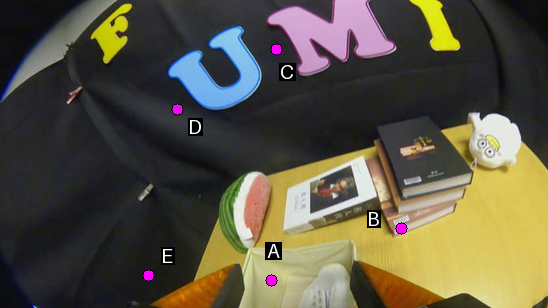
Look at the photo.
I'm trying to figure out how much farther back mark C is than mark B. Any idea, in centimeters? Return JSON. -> {"estimate_cm": 28.5}
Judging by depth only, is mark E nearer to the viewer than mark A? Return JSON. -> {"estimate": false}
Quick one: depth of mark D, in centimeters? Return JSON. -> {"estimate_cm": 85.7}
